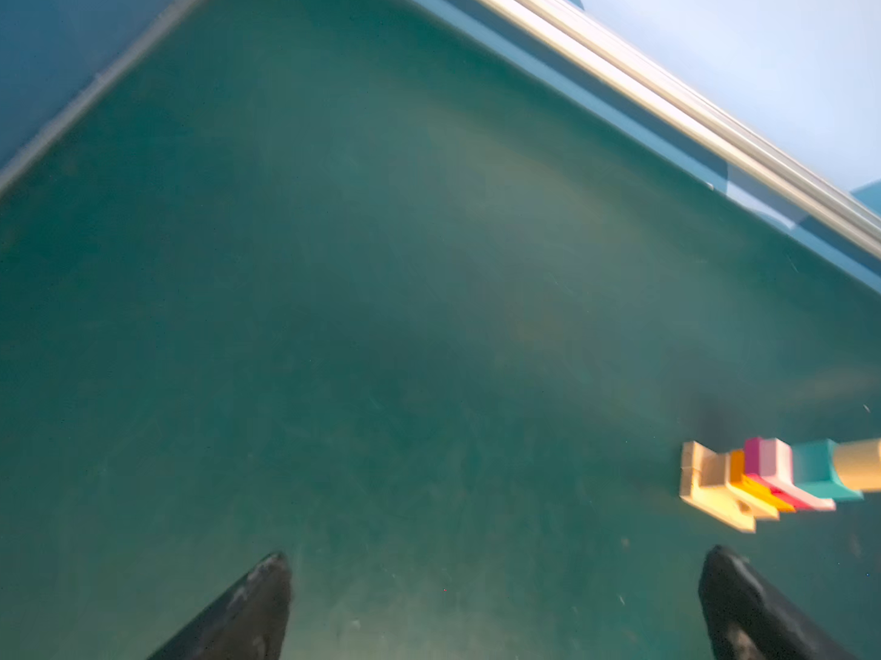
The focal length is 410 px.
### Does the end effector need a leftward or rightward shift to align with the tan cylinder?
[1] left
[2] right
[2] right

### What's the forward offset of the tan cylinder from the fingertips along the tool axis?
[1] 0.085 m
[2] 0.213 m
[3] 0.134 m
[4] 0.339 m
[3] 0.134 m

